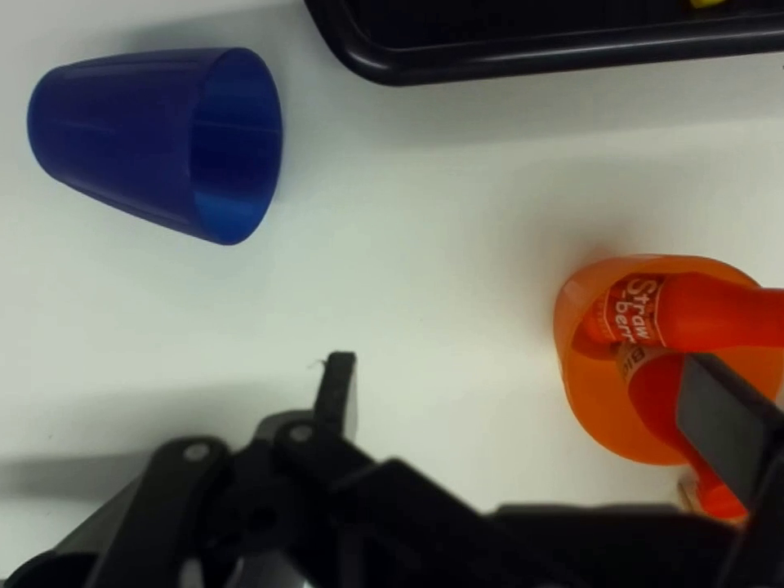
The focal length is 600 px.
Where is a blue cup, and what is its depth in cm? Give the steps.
Position in the image: (120, 135)
Edge pixels: (153, 52), (157, 224)
Apparent size = √((157 - 153)² + (224 - 52)²) = 172 px
Physical size ≈ 6.5 cm
Distance = focal length · physical size / apparent size = 600 · 6.5 / 172 = 22.7 cm
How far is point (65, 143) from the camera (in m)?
0.23
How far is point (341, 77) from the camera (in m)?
0.27
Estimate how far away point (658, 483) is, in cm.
30.9
